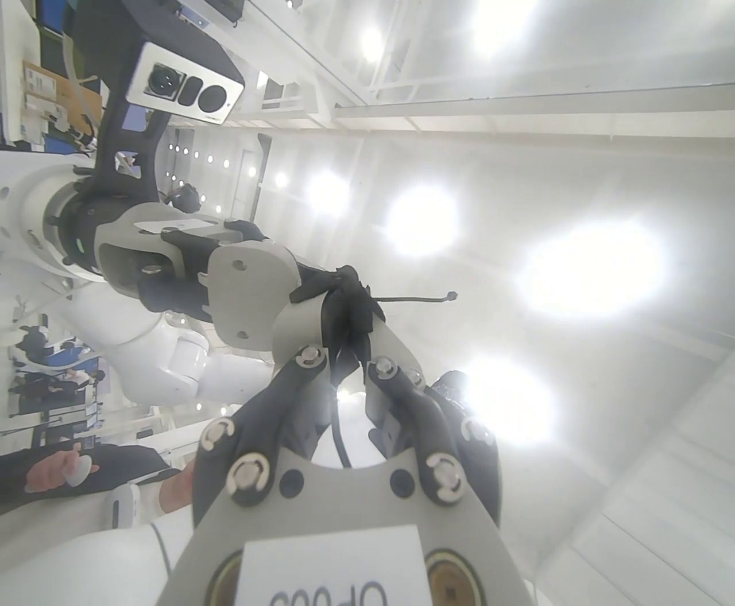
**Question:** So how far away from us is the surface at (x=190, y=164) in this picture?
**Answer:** 7.10 m

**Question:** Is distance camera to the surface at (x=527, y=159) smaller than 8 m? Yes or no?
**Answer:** Yes

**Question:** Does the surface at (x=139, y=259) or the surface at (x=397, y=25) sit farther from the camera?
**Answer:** The surface at (x=397, y=25)

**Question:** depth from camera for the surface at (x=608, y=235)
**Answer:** 3.41 m

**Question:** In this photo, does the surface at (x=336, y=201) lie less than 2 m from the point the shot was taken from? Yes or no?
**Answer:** No

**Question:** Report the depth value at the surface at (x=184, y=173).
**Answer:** 7.16 m

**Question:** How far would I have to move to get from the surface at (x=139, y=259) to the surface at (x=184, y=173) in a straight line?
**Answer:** 9.07 m

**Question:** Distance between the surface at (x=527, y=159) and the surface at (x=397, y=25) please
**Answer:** 3.21 m

